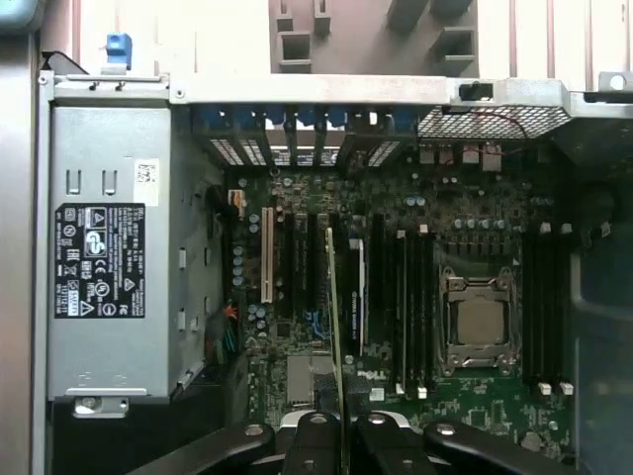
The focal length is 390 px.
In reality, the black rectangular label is five centimetres wide.
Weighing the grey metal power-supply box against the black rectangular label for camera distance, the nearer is the black rectangular label.
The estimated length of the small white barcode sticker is three centimetres.
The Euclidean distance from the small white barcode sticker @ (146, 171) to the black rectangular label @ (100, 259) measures six centimetres.
